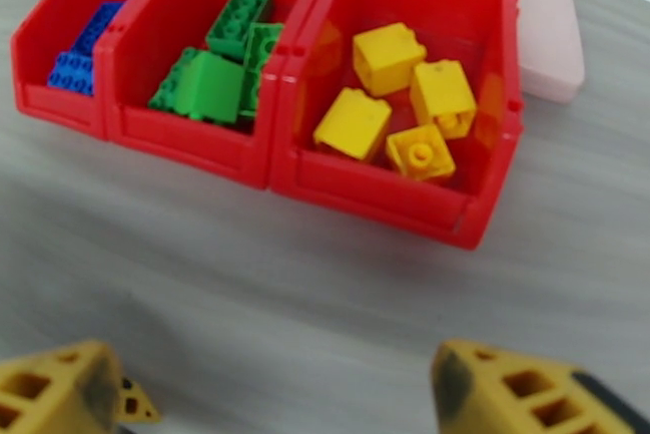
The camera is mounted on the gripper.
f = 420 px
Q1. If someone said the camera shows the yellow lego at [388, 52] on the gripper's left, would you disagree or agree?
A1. disagree

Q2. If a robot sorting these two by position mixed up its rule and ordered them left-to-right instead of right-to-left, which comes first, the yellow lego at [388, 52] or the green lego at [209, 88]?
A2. the green lego

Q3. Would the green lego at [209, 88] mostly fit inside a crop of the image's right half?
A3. no

